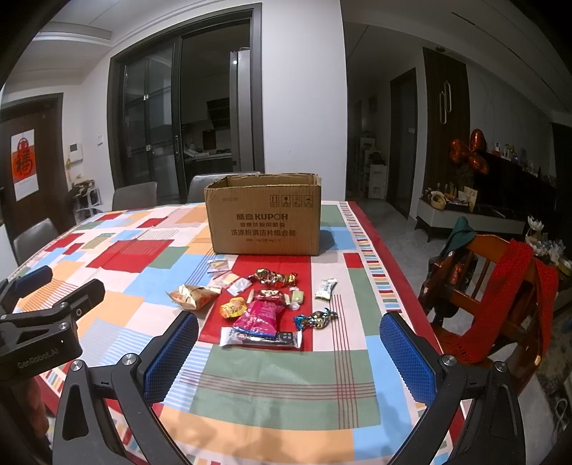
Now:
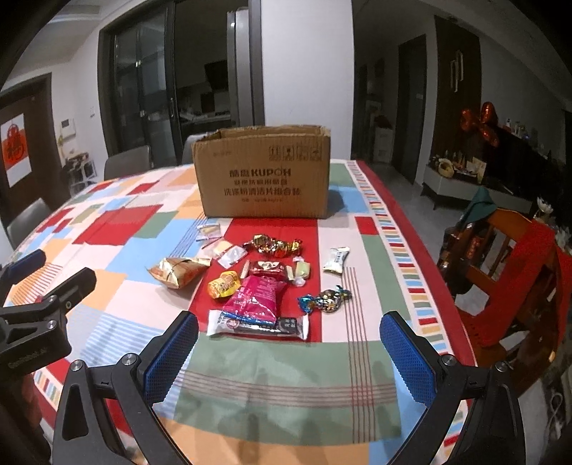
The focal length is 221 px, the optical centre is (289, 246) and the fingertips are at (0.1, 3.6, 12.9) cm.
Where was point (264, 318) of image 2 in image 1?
[266, 332]
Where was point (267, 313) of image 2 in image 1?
[269, 328]
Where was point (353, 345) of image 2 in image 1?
[338, 353]
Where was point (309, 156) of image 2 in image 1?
[302, 203]
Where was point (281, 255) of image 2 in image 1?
[280, 285]
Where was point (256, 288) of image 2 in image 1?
[260, 310]
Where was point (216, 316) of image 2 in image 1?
[227, 331]
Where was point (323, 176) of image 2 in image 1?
[315, 220]
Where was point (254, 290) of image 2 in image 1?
[259, 311]
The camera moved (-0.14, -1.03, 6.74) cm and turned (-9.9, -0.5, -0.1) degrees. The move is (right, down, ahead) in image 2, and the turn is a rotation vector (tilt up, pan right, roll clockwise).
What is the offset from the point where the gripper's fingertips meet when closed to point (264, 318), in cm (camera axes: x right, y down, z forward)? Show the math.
Same point in image 1: (266, 332)
Lens distortion: too large to triangulate
Depth by eye ≈ 20.7 cm
Right of the camera ≈ -2.4 cm
Down from the camera ≈ 7.1 cm
Offset = (right, down, depth) − fingertips = (-2.4, 7.1, 20.7) − (0.1, 3.6, 12.9) = (-2.5, 3.5, 7.8) cm
Between the fingers? no
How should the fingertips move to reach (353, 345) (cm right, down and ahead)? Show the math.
Same point in image 1: (338, 353)
Lens distortion: too large to triangulate
Depth by eye ≈ 20.2 cm
Right of the camera ≈ 6.6 cm
Down from the camera ≈ 10.1 cm
Offset = (right, down, depth) − fingertips = (6.6, 10.1, 20.2) − (0.1, 3.6, 12.9) = (6.5, 6.5, 7.3) cm
Between the fingers? no
